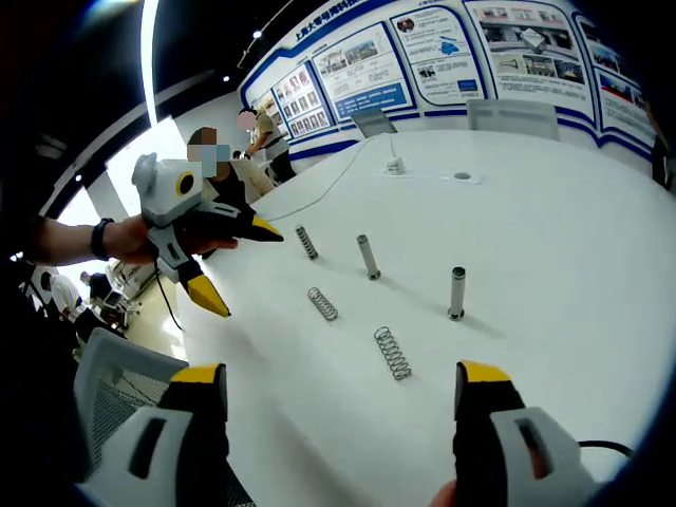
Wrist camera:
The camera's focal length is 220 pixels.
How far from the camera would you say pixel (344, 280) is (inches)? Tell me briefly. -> The depth of pixel (344, 280) is 11.3in.
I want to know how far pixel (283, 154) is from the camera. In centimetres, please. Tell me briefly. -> From the viewpoint of this photo, pixel (283, 154) is 230.5cm away.
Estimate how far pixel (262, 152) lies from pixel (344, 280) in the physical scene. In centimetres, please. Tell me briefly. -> In the real scene, pixel (344, 280) and pixel (262, 152) are separated by 254.4cm, point to point.
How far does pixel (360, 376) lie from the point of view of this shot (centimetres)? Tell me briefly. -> In camera coordinates, pixel (360, 376) has a depth of 17.9cm.
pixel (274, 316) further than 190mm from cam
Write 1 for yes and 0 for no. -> 1
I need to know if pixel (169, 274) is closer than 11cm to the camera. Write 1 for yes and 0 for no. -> 0
